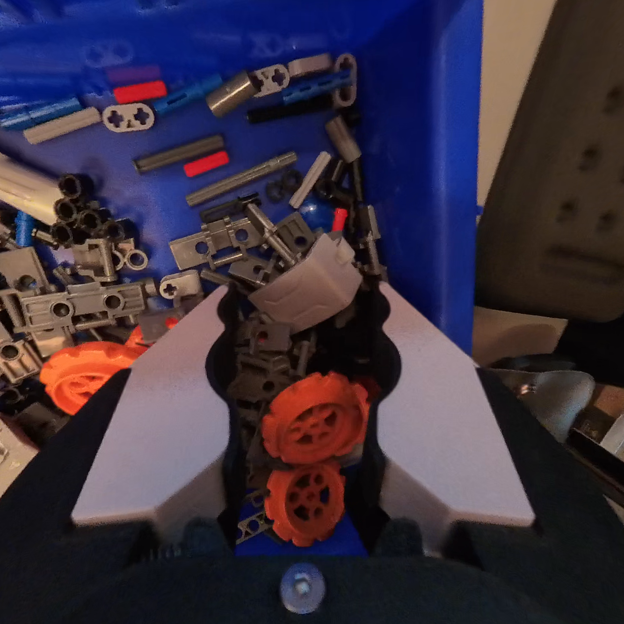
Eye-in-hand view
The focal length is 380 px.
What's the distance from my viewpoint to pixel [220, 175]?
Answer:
approx. 5.5in
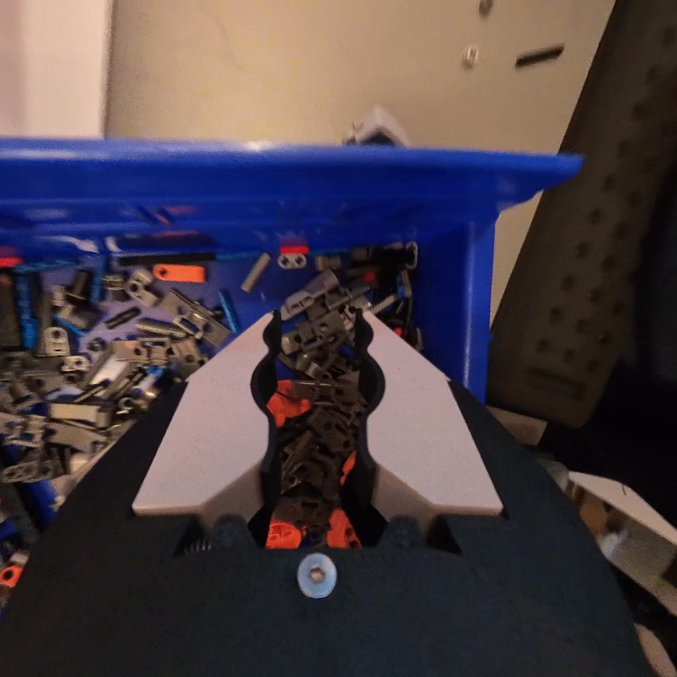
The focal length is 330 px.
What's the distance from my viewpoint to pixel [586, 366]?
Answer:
approx. 9.3in
